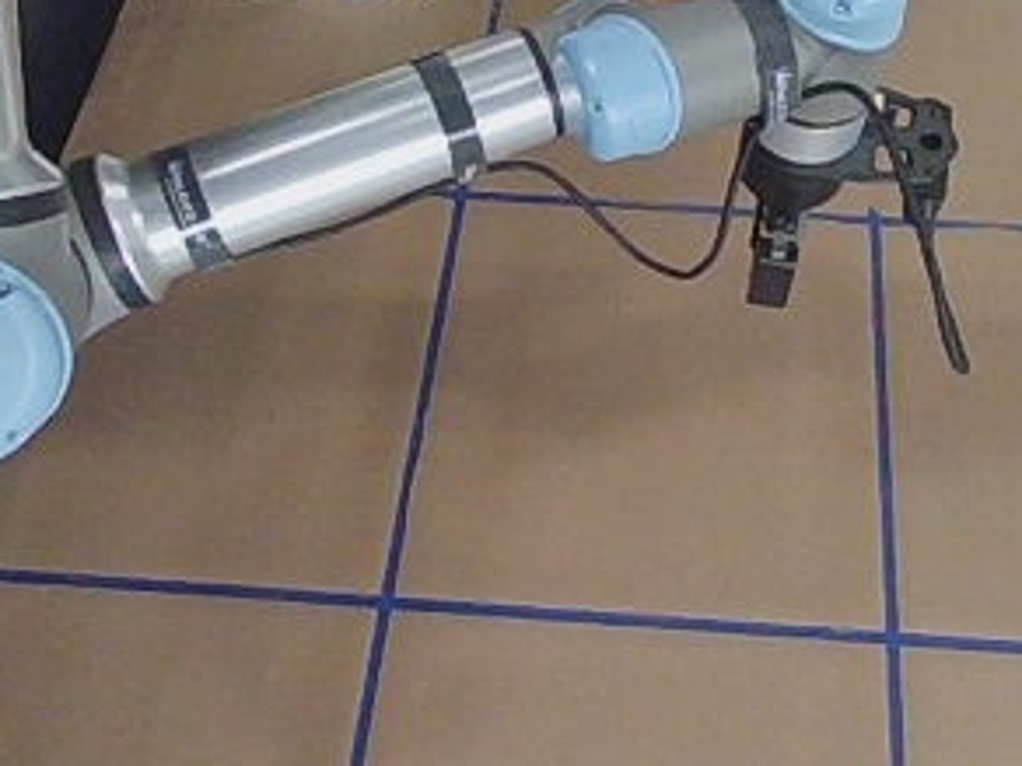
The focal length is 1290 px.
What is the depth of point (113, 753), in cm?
95.6
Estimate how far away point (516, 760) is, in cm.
95.3
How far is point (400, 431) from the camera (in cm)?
110.7
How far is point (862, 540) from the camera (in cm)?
105.3
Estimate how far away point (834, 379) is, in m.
1.13
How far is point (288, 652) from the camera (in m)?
1.00
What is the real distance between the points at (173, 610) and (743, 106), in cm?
63.6
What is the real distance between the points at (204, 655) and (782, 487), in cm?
47.6
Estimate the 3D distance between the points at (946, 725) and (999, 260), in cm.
43.6
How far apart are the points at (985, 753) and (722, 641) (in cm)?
20.8
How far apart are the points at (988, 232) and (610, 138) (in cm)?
64.2
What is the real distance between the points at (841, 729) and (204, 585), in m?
0.51
